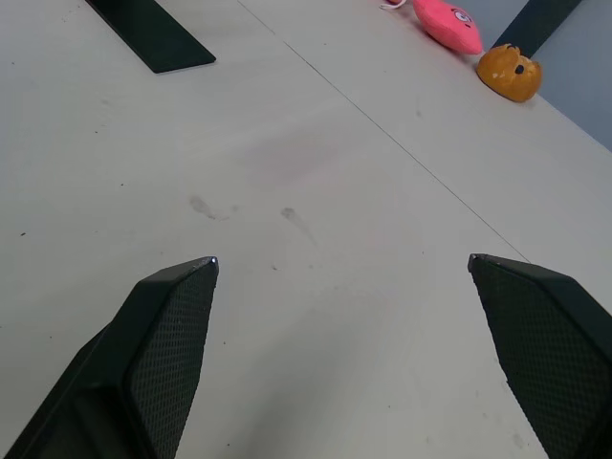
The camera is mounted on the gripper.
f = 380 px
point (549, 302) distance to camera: 0.070m
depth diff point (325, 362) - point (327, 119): -0.134m
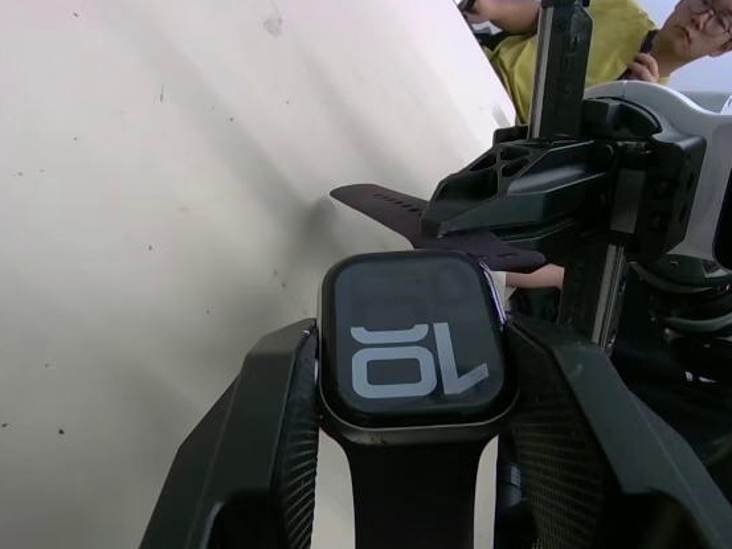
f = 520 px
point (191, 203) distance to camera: 0.167m
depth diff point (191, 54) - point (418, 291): 0.097m
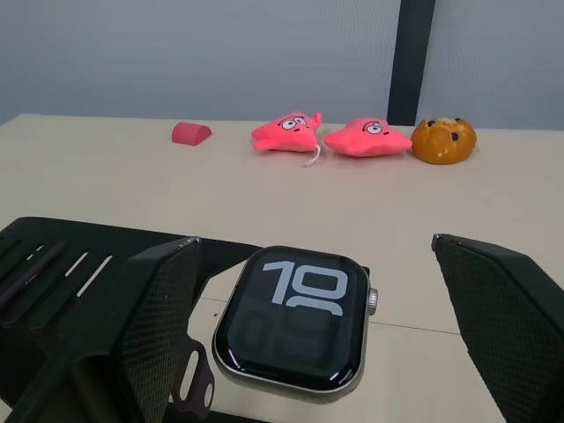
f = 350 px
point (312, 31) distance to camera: 0.648m
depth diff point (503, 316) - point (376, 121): -0.450m
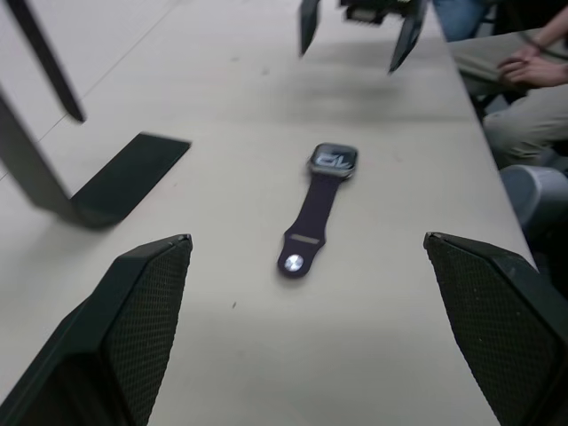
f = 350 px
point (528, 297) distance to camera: 0.063m
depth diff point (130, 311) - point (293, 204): -0.184m
